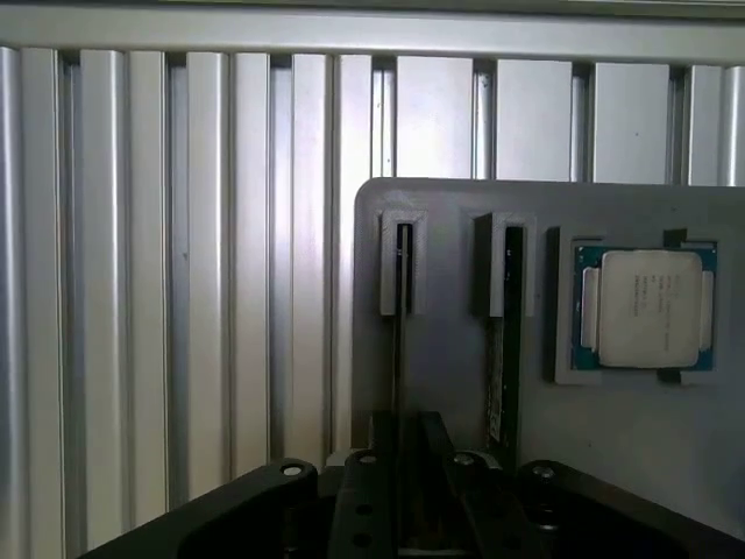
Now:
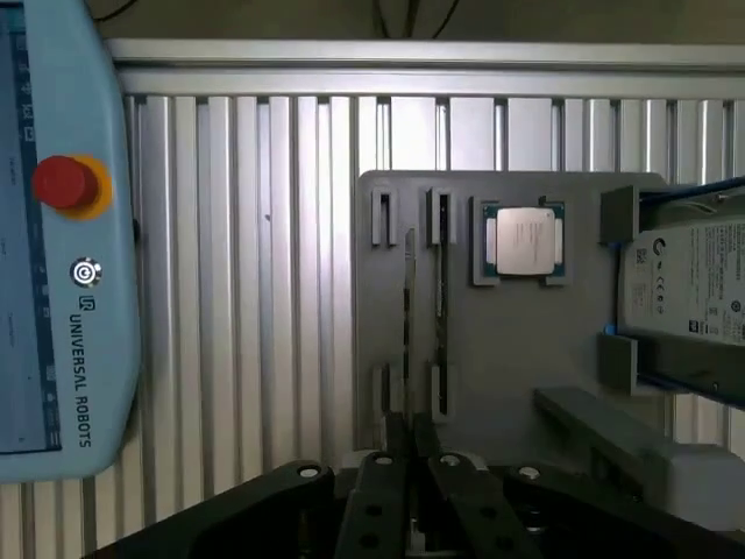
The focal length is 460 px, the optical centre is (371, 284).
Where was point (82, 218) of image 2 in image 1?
out of view
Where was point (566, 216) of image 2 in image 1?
[719, 265]
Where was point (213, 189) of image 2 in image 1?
[94, 209]
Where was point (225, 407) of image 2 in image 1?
out of view
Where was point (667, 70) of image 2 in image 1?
out of view
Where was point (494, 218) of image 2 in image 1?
[595, 267]
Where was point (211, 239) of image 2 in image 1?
[90, 296]
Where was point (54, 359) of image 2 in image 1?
out of view
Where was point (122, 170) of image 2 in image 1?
out of view
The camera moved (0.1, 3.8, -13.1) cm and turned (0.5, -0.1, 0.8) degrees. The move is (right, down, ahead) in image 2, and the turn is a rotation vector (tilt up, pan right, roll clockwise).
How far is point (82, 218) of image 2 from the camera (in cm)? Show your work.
Match in image 1: out of view, so can't triangulate
Estimated depth ≈ 26.2 cm
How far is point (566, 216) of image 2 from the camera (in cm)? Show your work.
Match in image 1: (719, 265)
Lens distortion: small
Without the rotation = (719, 265) rotated by (-0.5, 0.1, -0.8) degrees = (720, 264)
Shift in x = 720 - 566 = 154 px
Pixels from centre = 720 - 371 = 349 px
Depth = (focal length · move right - pixels from centre · move ahead) / shift = (460 · 0.1 - 349 · (-13.1)) / 154 = (46 - (-4571.9)) / 154 = 4617.9 / 154 = 30.0 cm
